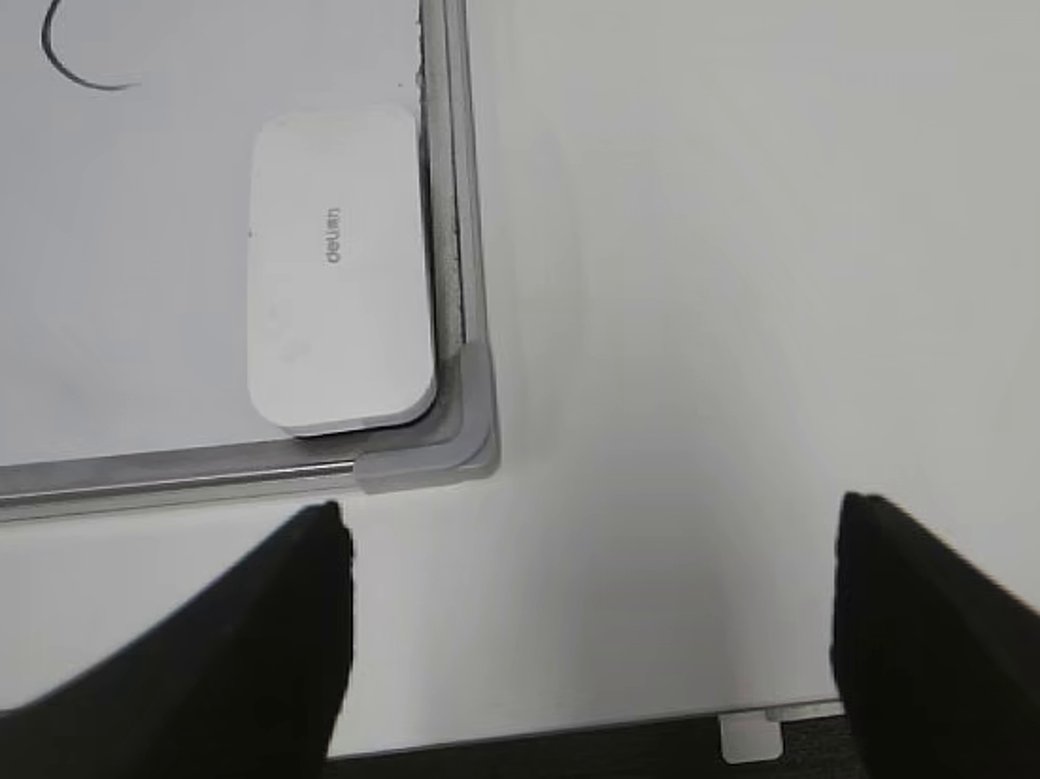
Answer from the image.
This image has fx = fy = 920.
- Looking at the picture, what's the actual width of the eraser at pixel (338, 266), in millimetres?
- ~62 millimetres.
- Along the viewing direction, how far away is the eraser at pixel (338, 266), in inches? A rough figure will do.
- ~13 inches.
